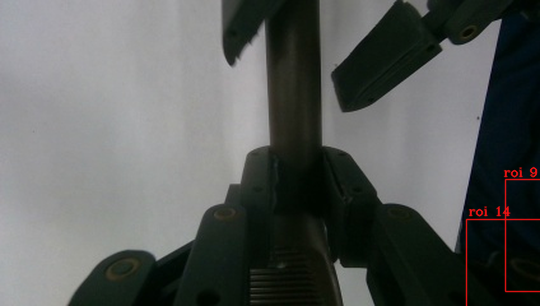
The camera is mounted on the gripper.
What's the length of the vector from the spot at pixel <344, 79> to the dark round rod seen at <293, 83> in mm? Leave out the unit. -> 50
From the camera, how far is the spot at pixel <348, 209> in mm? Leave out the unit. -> 70
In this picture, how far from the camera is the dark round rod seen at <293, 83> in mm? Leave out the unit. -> 78
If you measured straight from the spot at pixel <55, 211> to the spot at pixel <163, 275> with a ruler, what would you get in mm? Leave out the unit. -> 151
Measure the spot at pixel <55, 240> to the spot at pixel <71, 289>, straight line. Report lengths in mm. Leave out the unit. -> 35
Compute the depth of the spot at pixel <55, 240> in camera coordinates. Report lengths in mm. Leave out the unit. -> 171
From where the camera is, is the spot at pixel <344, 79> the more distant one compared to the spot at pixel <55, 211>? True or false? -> False.
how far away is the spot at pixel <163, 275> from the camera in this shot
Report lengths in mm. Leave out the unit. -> 62
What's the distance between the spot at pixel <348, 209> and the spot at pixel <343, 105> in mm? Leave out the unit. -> 60
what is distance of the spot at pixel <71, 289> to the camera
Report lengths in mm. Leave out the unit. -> 177
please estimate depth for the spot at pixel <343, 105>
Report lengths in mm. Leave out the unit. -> 118
